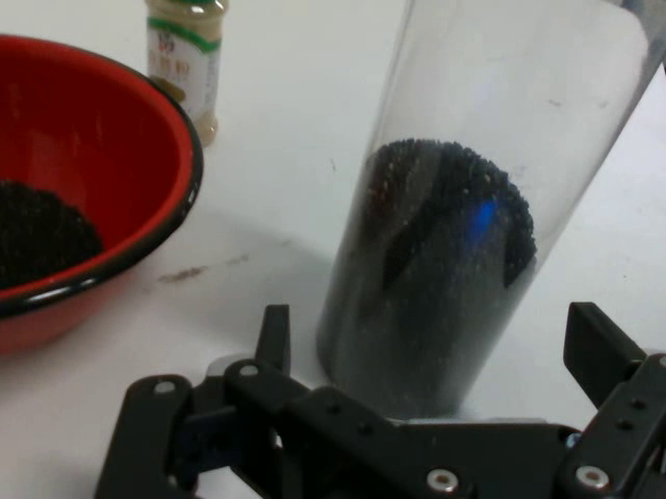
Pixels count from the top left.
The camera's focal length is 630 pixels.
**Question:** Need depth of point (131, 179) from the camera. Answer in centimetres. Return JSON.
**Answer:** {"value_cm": 26.0}

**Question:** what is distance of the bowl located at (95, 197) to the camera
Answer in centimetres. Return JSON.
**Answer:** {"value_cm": 27.0}

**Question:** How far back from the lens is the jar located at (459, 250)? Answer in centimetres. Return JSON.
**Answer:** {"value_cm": 18.0}

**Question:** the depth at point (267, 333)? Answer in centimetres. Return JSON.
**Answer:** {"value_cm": 16.1}

